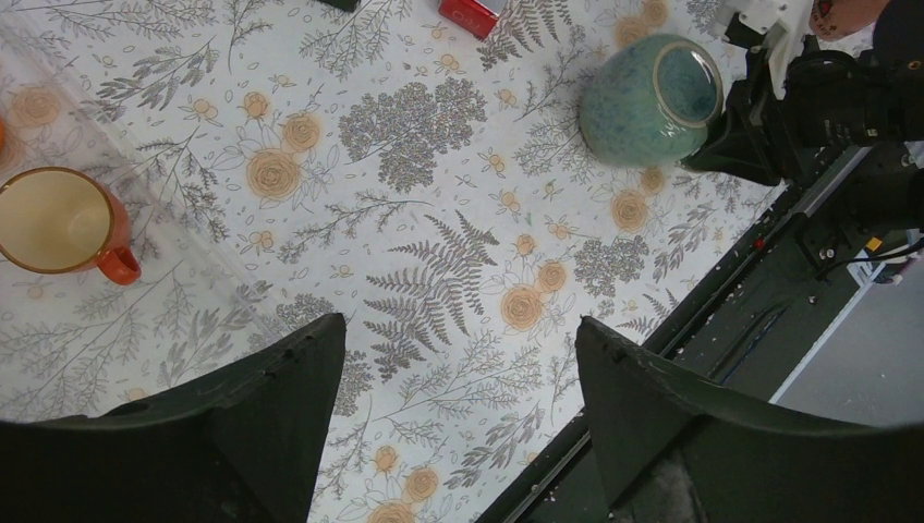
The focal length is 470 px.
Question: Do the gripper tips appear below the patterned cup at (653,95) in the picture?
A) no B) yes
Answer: B) yes

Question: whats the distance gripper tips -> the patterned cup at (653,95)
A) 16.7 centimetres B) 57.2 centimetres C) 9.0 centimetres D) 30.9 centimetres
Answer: D) 30.9 centimetres

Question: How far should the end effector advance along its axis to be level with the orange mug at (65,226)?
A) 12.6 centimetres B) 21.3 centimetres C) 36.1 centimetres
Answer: A) 12.6 centimetres

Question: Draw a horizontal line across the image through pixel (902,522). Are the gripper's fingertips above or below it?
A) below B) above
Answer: B) above

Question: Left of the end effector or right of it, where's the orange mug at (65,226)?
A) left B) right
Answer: A) left

